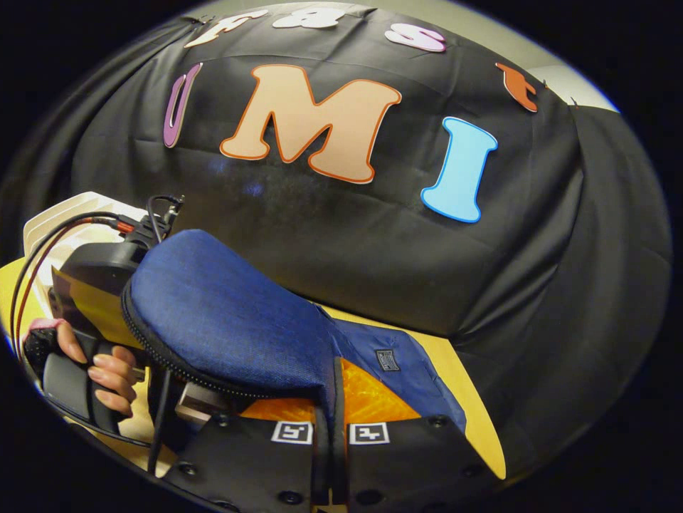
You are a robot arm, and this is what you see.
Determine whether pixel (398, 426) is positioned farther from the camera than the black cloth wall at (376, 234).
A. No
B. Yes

A.

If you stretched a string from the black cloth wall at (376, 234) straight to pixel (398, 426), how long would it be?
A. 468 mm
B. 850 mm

A.

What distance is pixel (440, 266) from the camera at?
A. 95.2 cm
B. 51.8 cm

B.

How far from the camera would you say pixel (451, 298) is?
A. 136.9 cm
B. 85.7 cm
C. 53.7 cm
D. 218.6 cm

C.

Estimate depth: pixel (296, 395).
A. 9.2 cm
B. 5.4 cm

A.

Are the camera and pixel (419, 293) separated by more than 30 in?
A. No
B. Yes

A.

